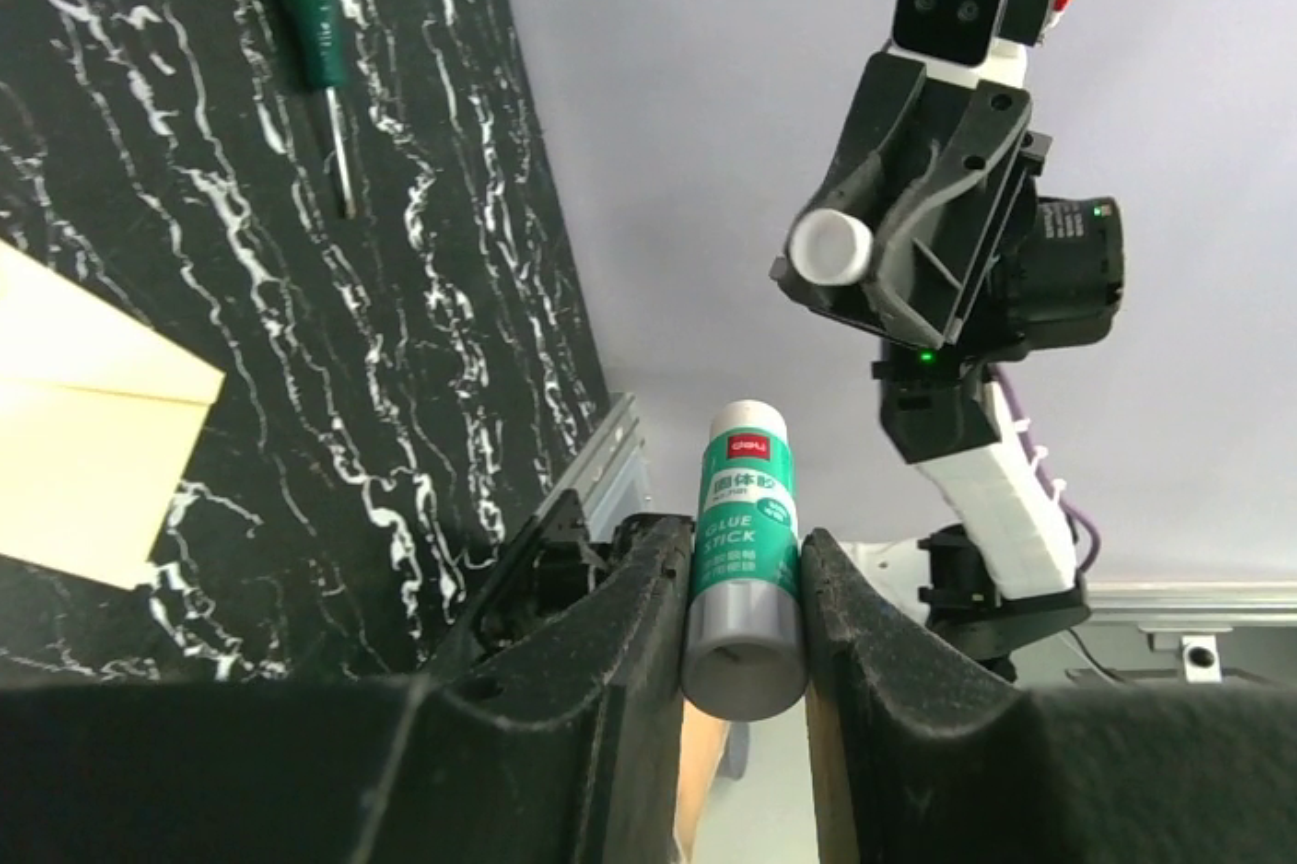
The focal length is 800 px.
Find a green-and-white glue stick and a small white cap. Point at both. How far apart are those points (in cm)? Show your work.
Green-and-white glue stick: at (745, 665), depth ≈ 12.1 cm
Small white cap: at (831, 238), depth ≈ 23.7 cm
Offset in the image plane ≈ 9.6 cm
Depth offset = 23.7 - 12.1 = 11.6 cm
Distance = sqrt(offset in the image plane^2 + depth offset^2) = sqrt(9.6^2 + 11.6^2) = 15.1 cm
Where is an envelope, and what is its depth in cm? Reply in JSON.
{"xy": [100, 389], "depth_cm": 33.8}
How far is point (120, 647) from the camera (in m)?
0.342
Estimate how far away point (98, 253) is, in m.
0.342
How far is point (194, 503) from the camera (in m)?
0.380
